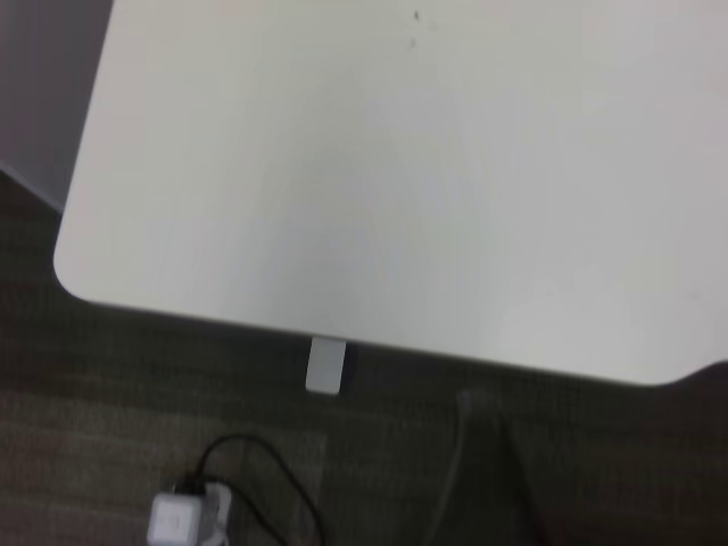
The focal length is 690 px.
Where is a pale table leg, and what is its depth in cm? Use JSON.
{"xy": [327, 352], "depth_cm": 120.8}
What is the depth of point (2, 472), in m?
1.210
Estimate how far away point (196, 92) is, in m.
0.494
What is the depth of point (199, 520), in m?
1.081
